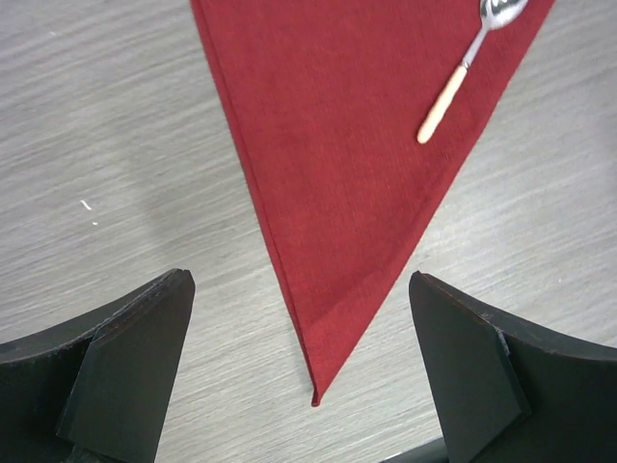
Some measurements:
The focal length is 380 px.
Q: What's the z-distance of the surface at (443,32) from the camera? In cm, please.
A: 33.5 centimeters
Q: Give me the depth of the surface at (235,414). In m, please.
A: 0.359 meters
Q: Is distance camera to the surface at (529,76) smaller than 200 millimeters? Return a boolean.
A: false
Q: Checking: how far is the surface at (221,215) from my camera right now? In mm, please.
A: 340 millimeters
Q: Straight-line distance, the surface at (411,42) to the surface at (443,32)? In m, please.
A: 0.031 meters
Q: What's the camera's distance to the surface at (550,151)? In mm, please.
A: 355 millimeters
